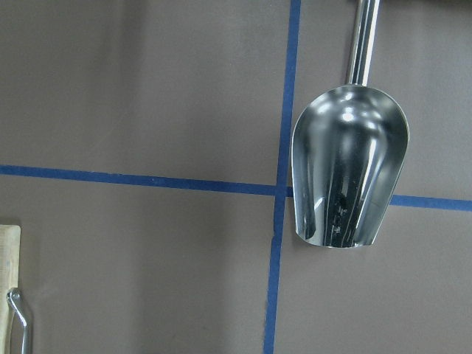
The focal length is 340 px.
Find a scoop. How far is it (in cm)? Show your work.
Pixel: (350, 166)
Edge pixels: (295, 123), (407, 123)
Apparent size = 407 − 295 = 112 px
Real size ≈ 9.2 cm
Depth = focal length × real size ÷ apparent size = 340 × 9.2 ÷ 112 = 27.9 cm
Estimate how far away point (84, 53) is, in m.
0.348
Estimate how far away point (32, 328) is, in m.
0.343
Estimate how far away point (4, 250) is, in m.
0.331
